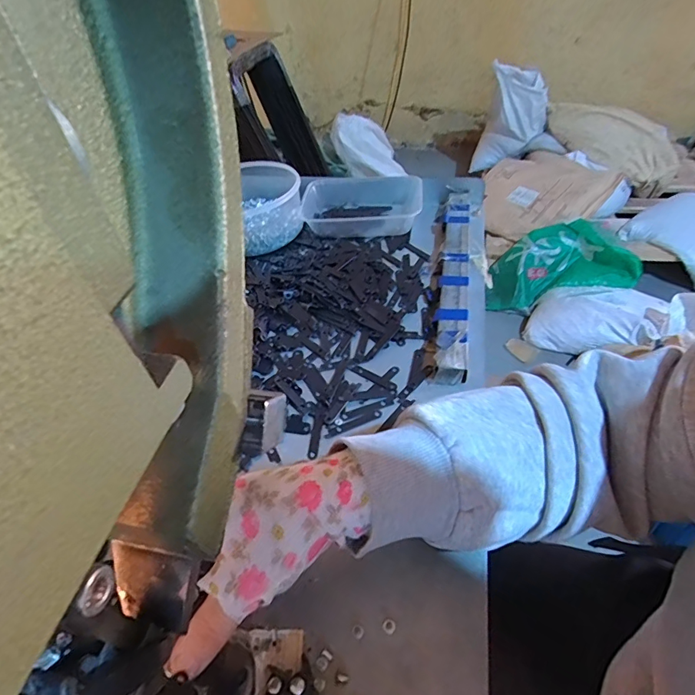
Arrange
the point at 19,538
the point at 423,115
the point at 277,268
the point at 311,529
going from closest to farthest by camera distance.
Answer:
the point at 19,538 < the point at 311,529 < the point at 277,268 < the point at 423,115

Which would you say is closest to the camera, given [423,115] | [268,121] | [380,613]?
[380,613]

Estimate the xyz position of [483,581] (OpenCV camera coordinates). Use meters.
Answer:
(0.090, 0.154, 0.293)

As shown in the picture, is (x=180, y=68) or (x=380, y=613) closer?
(x=180, y=68)

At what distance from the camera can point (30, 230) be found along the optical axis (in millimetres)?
77

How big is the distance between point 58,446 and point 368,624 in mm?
262

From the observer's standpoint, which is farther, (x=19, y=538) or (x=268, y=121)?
(x=268, y=121)

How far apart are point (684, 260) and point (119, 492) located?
2.016m

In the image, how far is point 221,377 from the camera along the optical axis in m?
0.146

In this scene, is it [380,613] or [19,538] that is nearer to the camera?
[19,538]

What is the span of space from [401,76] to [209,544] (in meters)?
2.785

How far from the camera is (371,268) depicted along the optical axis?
1.758 feet

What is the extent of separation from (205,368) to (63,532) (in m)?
0.065

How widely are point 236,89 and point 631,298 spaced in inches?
58.35

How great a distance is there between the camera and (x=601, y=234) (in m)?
1.592

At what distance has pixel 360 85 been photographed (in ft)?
8.461

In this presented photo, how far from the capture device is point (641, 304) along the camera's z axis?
1573 mm

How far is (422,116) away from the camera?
2.554 metres

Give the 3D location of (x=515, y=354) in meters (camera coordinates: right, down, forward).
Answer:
(0.577, 0.025, 1.530)

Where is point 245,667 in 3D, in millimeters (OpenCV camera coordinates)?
(-61, 190, 264)

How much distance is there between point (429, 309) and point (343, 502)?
0.957ft

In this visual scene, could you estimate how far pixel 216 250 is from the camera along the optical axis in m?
0.139

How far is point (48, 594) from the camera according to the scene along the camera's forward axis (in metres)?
0.087
